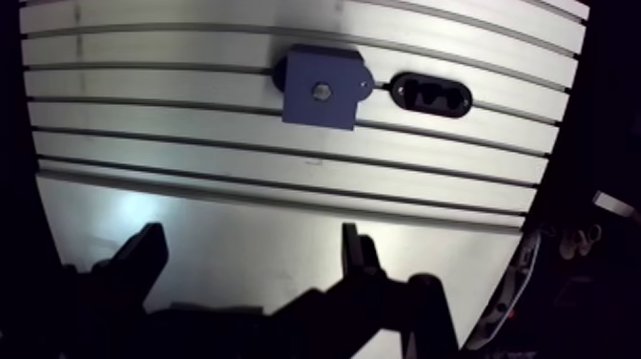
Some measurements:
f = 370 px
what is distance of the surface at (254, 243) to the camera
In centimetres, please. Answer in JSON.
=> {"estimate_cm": 52.0}
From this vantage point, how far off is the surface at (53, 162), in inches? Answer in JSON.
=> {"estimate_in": 18.8}
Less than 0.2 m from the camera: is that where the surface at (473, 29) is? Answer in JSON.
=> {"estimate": false}
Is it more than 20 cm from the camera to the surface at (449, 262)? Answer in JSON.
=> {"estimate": true}
